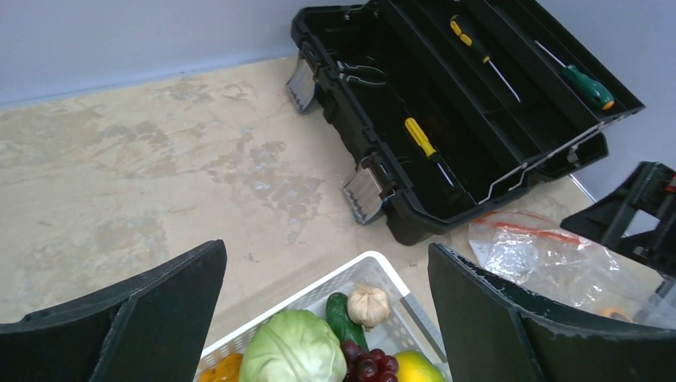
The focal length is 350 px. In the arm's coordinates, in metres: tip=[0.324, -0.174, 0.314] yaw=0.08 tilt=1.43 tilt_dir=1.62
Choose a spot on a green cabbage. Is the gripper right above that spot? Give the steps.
Green cabbage: pixel (292, 354)
Spot straight below the gripper: (280, 336)
Error right in the image ≈ 0.011 m
Error up in the image ≈ -0.015 m
Image right, in the arm's axes = (cos(yaw), sin(yaw)) = (cos(0.08), sin(0.08)) = (0.997, 0.080)
Image up, in the arm's axes = (-sin(yaw), cos(yaw)) = (-0.080, 0.997)
Move = error right × image right + error up × image up = 0.011 × (0.997, 0.080) + (-0.015) × (-0.080, 0.997) = (0.012, -0.014) m
New position = tip + move = (0.324, -0.174) + (0.012, -0.014) = (0.336, -0.188) m
Distance to move = √(0.012² + (-0.014)²) = 0.018 m
Lined up (within 0.02 m)? 0.018 < 0.02, so yes
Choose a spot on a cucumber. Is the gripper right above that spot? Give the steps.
Cucumber: pixel (348, 330)
Spot straight below the gripper: (280, 336)
Error right in the image ≈ 0.080 m
Error up in the image ≈ 0.024 m
Image right, in the arm's axes = (cos(yaw), sin(yaw)) = (cos(0.08), sin(0.08)) = (0.997, 0.080)
Image up, in the arm's axes = (-sin(yaw), cos(yaw)) = (-0.080, 0.997)
Move = error right × image right + error up × image up = 0.080 × (0.997, 0.080) + 0.024 × (-0.080, 0.997) = (0.078, 0.030) m
New position = tip + move = (0.324, -0.174) + (0.078, 0.030) = (0.402, -0.144) m
Distance to move = √(0.078² + 0.030²) = 0.084 m
Lined up (within 0.02 m)? 0.084 ≥ 0.02, so no
